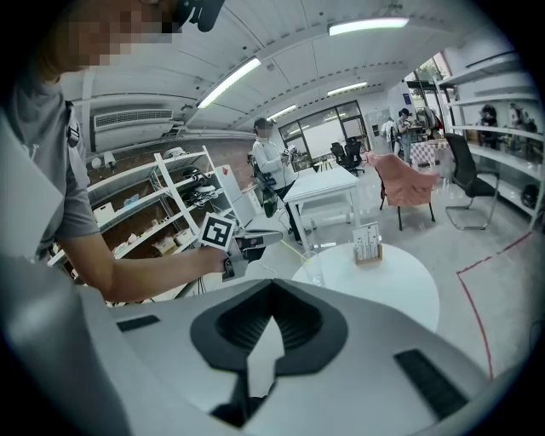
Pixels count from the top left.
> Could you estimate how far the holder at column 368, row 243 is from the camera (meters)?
0.363 m
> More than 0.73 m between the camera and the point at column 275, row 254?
yes
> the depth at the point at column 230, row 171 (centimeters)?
252.5 cm
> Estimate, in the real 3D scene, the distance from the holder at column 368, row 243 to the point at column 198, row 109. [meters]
2.796 m
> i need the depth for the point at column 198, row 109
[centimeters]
159.4 cm
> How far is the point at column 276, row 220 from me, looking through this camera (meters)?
2.368 m
